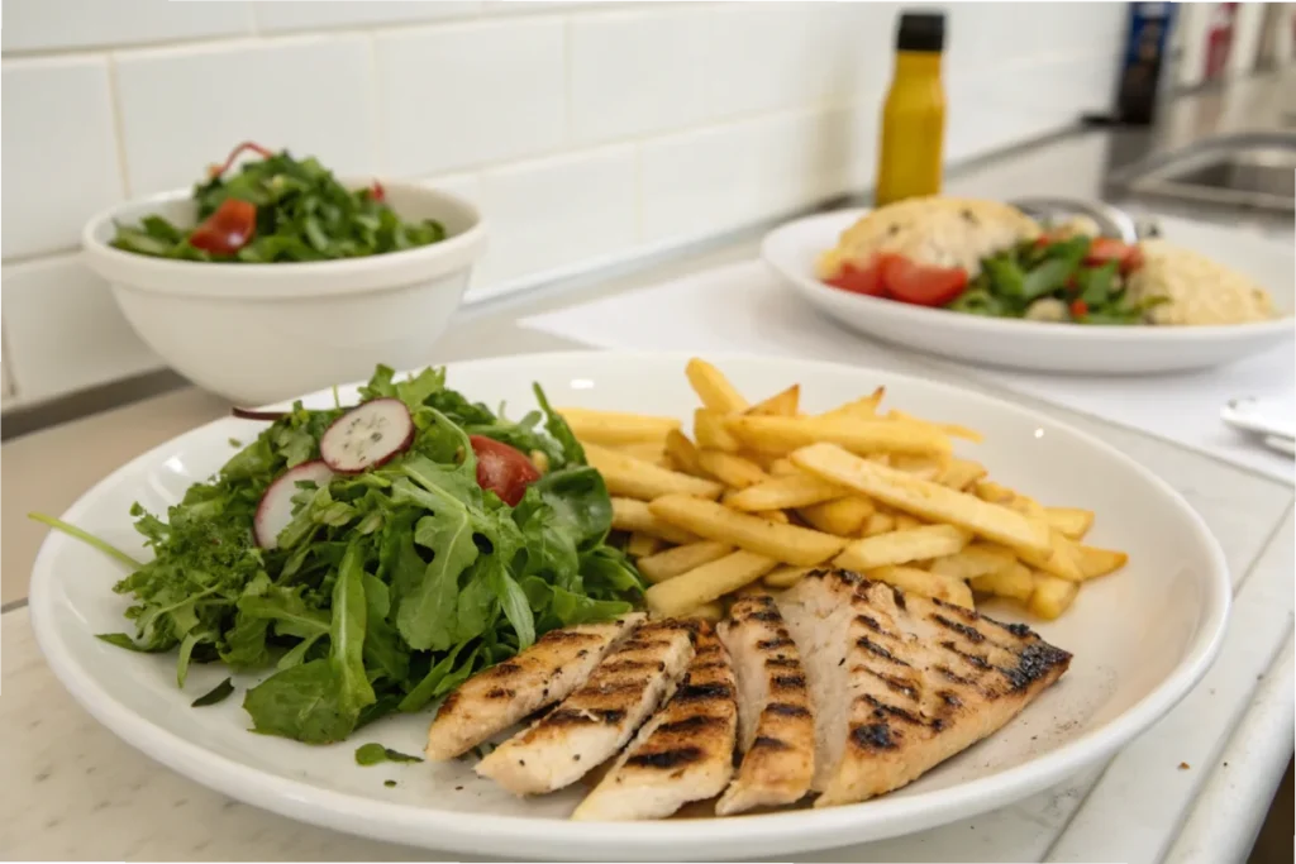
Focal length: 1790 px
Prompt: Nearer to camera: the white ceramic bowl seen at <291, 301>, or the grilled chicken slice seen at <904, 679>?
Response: the grilled chicken slice

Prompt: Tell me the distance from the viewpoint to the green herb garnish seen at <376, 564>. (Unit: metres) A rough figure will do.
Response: About 0.46 m.

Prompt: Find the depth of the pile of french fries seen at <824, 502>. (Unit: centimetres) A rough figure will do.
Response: 51 cm, roughly.

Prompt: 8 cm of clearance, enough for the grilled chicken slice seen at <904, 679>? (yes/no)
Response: Yes

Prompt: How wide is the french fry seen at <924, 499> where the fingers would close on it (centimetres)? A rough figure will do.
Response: Best guess: 1 cm.

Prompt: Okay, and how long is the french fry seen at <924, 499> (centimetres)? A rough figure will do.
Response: I'd put the french fry seen at <924, 499> at 8 cm.

